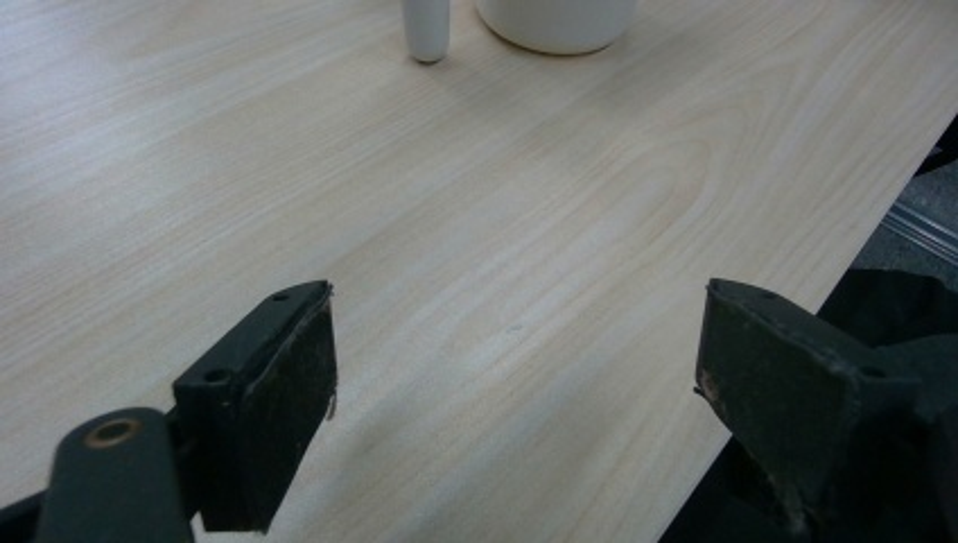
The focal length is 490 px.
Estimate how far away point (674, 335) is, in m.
0.141
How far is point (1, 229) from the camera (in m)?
0.144
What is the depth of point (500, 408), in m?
0.126
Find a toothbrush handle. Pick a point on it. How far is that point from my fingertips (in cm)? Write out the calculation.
Where the fingertips would meet: pixel (521, 304), depth ~ 11.4 cm
Toothbrush handle: pixel (425, 30), depth ~ 18.4 cm
Ahead = object depth - fingertip depth = 18.4 - 11.4 = 7.0 cm
Right of the fingertips ~ -3.0 cm
Down from the fingertips ~ -9.8 cm
Distance = sqrt(ahead**2 + right**2 + down**2) = sqrt(7.0**2 + (-3.0)**2 + (-9.8)**2) = 12.4 cm
